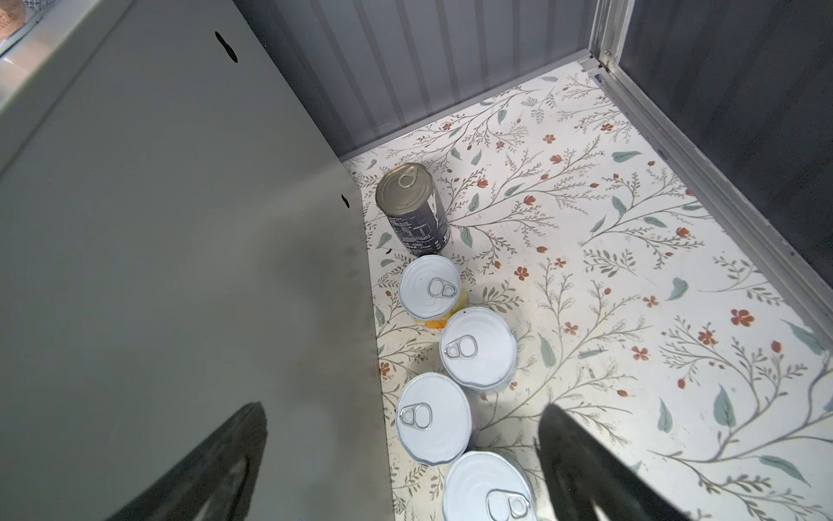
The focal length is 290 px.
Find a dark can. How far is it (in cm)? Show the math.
Location: (409, 201)
Endpoints: (390, 170), (441, 248)
Size in pixels = √((441 - 390)² + (248 - 170)²) = 93 px
Physical size ≈ 12.1 cm
Depth = focal length · physical size / size in pixels = 290 · 12.1 / 93 = 37.7 cm
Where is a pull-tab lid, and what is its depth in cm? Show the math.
Location: (432, 407)
Endpoints: (395, 418), (471, 418)
Size in pixels = 471 - 395 = 76 px
Physical size ≈ 7.3 cm
Depth = focal length · physical size / size in pixels = 290 · 7.3 / 76 = 27.9 cm
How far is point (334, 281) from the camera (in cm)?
33.5
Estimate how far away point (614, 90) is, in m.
0.452
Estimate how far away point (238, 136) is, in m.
0.242
